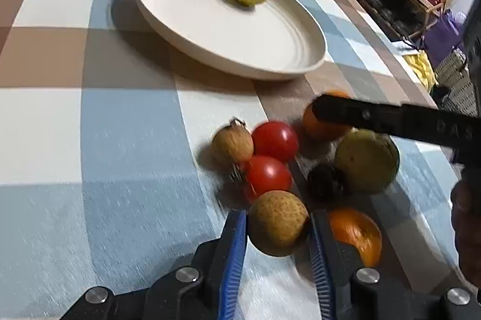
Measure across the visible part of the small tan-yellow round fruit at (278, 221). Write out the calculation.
True size ≈ 2.7 cm
Endpoints: (278, 190), (278, 257)
Apparent size = 257 − 190 = 67 px
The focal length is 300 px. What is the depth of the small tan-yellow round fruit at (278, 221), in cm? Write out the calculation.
Depth = focal length × true size ÷ apparent size = 300 × 2.7 ÷ 67 = 12.1 cm
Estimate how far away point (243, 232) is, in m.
0.109
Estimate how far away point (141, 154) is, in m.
0.156
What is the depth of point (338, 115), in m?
0.191
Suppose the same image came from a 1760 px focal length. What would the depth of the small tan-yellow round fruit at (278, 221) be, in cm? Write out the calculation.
Depth = focal length × true size ÷ apparent size = 1760 × 2.7 ÷ 67 = 70.9 cm
